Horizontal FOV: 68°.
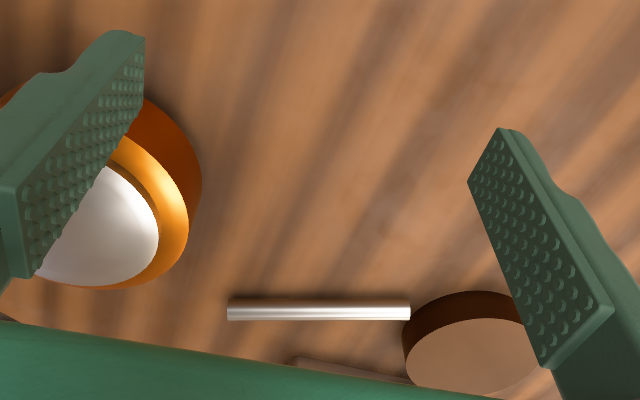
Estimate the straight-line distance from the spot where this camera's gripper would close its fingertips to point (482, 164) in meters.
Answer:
0.052

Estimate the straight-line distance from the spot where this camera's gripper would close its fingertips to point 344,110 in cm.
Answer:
11.6

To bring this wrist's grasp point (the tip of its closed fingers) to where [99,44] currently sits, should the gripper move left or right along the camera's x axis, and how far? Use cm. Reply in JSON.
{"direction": "left", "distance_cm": 5.5}

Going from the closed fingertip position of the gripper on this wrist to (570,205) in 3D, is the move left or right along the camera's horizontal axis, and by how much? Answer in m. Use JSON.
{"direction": "right", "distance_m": 0.061}

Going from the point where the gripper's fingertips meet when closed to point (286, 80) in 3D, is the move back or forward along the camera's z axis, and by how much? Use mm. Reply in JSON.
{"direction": "forward", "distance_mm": 102}

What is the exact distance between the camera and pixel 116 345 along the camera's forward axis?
0.046m

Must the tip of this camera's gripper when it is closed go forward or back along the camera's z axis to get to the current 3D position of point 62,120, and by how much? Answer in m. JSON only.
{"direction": "back", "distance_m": 0.052}

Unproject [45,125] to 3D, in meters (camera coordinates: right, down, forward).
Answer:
(-0.051, -0.014, 0.088)

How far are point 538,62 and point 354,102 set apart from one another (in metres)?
0.095

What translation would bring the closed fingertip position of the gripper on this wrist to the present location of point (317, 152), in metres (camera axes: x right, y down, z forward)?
(-0.002, -0.002, 0.129)

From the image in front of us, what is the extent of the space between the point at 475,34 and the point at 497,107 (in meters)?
0.044

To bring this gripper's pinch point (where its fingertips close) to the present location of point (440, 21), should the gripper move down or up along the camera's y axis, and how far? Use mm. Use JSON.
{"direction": "up", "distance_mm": 60}

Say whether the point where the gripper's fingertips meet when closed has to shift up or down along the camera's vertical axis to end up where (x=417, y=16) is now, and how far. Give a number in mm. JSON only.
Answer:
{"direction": "up", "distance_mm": 62}

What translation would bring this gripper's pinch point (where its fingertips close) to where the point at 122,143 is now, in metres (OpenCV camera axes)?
(-0.090, 0.000, 0.070)

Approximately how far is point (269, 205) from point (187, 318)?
0.130 metres

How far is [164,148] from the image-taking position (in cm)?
23.2

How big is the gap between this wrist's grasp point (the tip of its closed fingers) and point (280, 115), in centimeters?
11.8

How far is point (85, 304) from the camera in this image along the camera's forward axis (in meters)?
0.354

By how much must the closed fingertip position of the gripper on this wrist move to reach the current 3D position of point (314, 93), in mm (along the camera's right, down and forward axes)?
(-4, -31, 107)

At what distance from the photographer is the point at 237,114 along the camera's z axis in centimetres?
25.8
